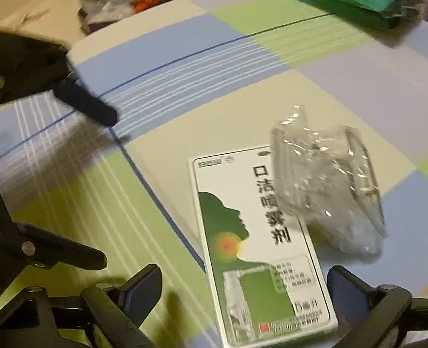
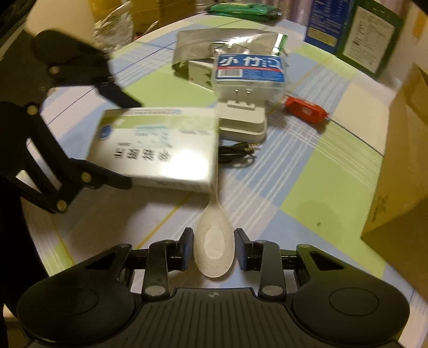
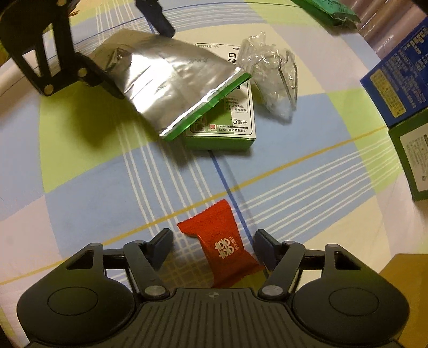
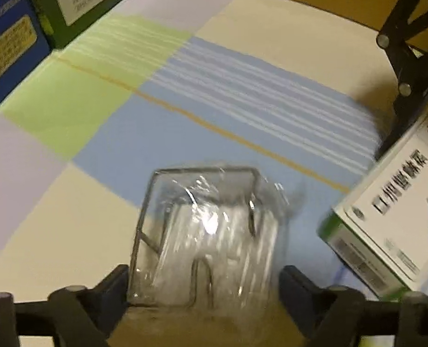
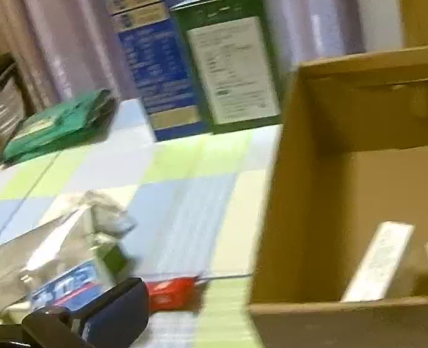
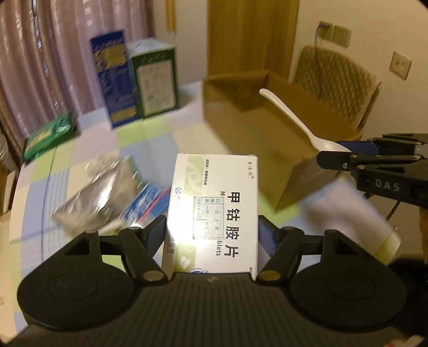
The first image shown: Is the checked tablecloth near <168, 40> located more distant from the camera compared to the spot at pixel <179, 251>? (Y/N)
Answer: Y
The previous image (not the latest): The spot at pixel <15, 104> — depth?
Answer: around 169.7 centimeters
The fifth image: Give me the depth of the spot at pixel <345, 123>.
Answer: around 53.5 centimeters
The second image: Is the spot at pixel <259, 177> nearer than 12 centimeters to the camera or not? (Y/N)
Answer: N
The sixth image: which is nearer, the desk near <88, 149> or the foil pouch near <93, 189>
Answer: the foil pouch
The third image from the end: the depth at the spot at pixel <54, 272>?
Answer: around 17.6 centimeters
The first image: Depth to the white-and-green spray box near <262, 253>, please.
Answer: around 14.9 centimeters
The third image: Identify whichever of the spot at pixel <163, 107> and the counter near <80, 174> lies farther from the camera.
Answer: the counter near <80, 174>
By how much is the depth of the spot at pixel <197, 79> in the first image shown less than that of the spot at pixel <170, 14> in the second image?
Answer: 59.0 centimeters
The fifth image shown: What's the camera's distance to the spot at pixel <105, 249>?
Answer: around 48.3 centimeters
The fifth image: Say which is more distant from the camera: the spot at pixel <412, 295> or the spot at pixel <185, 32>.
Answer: the spot at pixel <185, 32>
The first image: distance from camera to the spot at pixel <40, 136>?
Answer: around 25.3 centimeters
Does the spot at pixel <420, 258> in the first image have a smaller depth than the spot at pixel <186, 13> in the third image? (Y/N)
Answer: Y
